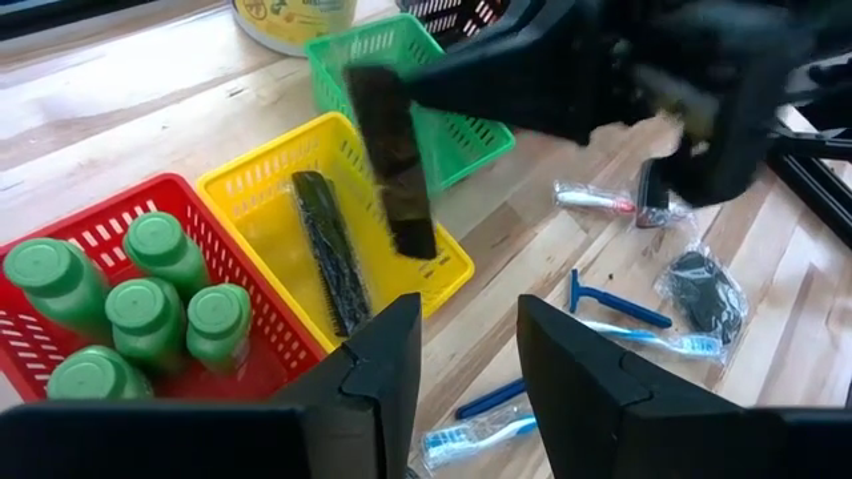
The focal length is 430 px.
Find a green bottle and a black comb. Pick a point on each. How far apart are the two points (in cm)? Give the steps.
Green bottle: pixel (48, 268), depth ≈ 17.7 cm
Black comb: pixel (380, 97), depth ≈ 17.6 cm
Difference in the image plane ≈ 15.5 cm
Depth difference = 17.7 - 17.6 = 0.1 cm
Straight-line distance = √(difference in the image plane² + depth difference²) = √(15.5² + 0.1²) = 15.5 cm
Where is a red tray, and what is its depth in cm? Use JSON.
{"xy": [36, 343], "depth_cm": 22.7}
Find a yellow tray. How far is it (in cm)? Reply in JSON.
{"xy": [246, 190], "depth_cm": 29.3}
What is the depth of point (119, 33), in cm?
33.8
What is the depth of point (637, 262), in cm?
43.8
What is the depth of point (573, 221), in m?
0.430
